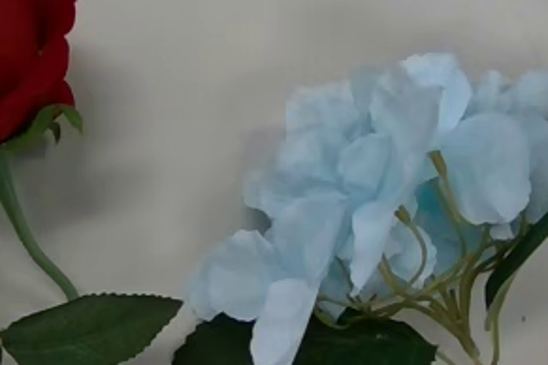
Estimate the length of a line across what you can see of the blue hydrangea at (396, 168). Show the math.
True size: about 15.4 cm
Edges: (193, 304), (544, 71)
Size in pixels = sqrt((544 - 193)^2 + (304 - 71)^2) = 421 px
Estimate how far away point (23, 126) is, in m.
0.238
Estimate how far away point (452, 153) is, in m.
0.239
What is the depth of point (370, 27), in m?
0.331
